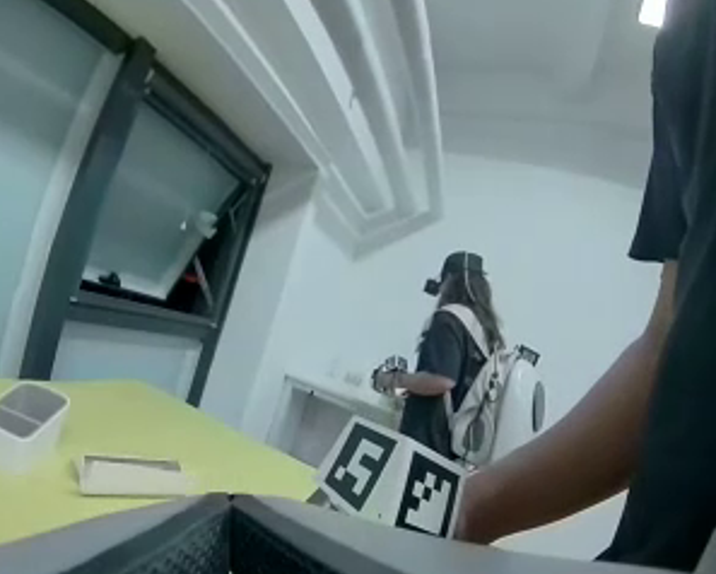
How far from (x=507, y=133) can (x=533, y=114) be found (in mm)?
268

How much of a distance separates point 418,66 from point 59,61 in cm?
114.3

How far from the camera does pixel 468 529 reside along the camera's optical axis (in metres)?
0.276

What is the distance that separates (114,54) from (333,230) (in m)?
1.483

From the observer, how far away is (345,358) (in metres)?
2.536

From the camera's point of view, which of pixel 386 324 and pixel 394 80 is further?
pixel 386 324

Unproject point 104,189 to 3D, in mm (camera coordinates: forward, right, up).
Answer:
(894, -731, 316)

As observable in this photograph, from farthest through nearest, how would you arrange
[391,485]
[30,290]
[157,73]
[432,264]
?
[432,264] → [157,73] → [30,290] → [391,485]

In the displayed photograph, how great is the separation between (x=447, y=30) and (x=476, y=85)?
0.480 meters

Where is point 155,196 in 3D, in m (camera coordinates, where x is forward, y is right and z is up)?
(1.307, -0.798, 0.391)

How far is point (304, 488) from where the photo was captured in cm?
65.5

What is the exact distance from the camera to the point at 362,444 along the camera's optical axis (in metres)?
0.245

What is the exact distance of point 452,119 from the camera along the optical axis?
8.964 ft

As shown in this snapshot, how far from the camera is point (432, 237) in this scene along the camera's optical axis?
258.0 centimetres

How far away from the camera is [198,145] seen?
1444 mm

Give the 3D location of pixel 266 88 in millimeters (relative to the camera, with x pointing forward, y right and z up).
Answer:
(1196, -283, 713)

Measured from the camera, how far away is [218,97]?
123.0 cm

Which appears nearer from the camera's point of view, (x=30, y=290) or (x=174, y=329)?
(x=30, y=290)

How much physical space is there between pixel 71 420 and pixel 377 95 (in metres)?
1.493

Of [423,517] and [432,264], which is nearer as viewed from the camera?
[423,517]

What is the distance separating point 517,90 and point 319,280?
2110 mm

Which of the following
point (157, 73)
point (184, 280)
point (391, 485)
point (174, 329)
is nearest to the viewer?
point (391, 485)

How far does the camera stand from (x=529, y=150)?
2.585m
